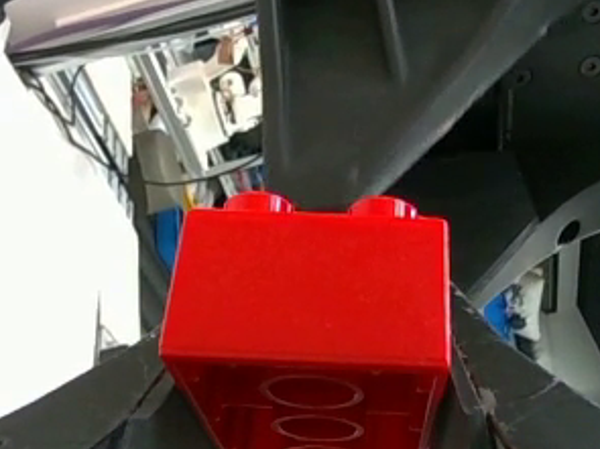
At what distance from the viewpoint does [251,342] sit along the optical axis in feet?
0.290

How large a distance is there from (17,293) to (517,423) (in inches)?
24.84

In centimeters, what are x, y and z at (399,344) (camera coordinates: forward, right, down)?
(8.7, 1.1, 1.3)

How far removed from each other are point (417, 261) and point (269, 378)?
0.88 inches

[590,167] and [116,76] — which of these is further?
[116,76]

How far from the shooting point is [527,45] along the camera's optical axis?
0.151 m

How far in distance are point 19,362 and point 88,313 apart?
0.170m

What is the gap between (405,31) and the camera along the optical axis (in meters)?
0.148

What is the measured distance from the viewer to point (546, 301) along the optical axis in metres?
4.766

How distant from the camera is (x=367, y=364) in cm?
8.6

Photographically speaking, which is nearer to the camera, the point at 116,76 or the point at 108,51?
the point at 108,51

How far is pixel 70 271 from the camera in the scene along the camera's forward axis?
0.787 m

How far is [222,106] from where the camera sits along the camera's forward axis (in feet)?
5.321

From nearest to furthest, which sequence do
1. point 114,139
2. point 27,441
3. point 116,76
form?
point 27,441 → point 114,139 → point 116,76

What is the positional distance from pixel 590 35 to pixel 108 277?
76.1cm

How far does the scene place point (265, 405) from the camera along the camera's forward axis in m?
0.110

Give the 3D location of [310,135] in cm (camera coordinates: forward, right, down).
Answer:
(13.3, 0.2, -1.5)

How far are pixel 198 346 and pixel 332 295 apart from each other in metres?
0.016

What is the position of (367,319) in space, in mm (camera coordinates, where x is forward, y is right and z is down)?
(89, 8, 11)

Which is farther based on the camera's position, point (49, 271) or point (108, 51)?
point (108, 51)

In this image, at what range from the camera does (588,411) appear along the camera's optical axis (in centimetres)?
8.3

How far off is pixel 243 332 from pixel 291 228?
14mm

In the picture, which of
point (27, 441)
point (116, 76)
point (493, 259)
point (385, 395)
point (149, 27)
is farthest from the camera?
point (116, 76)
